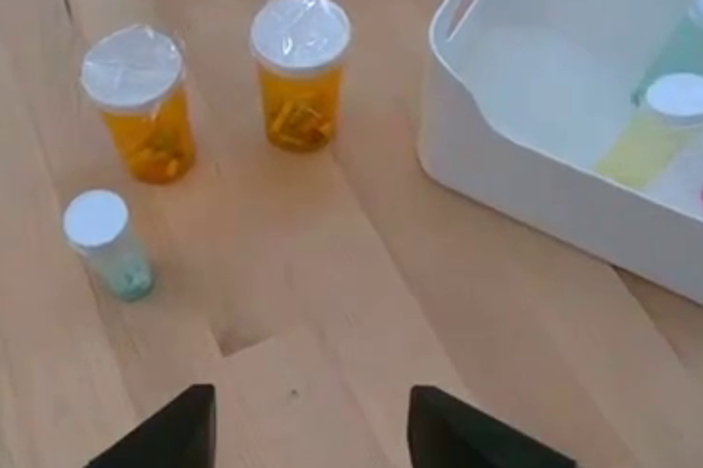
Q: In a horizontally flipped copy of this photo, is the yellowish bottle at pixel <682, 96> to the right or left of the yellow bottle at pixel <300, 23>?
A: left
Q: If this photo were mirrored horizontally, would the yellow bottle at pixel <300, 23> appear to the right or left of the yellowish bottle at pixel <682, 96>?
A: right
